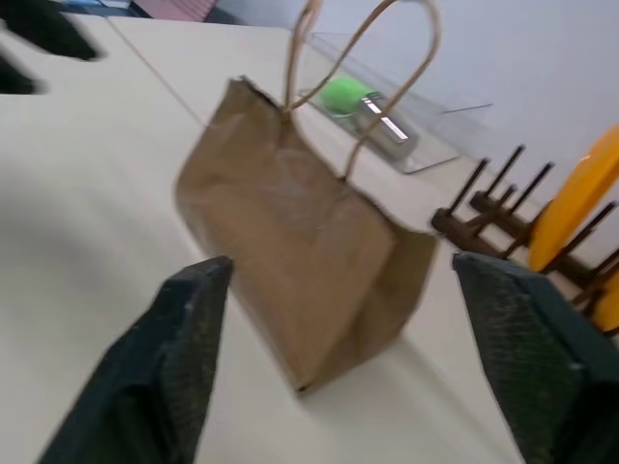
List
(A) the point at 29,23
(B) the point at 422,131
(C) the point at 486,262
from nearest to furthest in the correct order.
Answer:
(C) the point at 486,262, (A) the point at 29,23, (B) the point at 422,131

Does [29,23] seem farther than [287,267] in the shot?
No

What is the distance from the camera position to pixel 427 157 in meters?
0.545

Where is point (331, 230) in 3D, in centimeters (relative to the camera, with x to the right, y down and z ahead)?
(1.5, 0.0, 21.5)

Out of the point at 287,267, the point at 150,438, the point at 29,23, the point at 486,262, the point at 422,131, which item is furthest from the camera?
the point at 422,131

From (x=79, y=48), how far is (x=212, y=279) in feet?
0.494

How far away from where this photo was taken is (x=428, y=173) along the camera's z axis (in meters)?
0.536

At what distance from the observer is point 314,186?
0.228m

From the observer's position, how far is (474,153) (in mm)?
611

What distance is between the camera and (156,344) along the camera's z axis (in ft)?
0.205

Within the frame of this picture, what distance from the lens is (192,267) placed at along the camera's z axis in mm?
91

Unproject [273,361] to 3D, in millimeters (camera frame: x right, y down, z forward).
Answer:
(-21, 88, 257)

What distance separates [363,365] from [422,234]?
0.123 m

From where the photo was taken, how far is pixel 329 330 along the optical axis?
0.211 metres

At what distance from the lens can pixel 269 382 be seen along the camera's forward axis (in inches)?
9.70

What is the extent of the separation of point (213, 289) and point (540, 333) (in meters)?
0.064

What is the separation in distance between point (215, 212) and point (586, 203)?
0.275m

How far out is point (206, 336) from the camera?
3.04 inches

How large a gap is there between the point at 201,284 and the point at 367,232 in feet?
0.433

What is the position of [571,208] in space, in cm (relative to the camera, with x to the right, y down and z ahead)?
(20.4, -1.7, 28.7)

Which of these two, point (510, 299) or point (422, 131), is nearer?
point (510, 299)

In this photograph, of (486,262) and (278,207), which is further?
(278,207)

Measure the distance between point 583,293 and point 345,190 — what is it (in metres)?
0.307
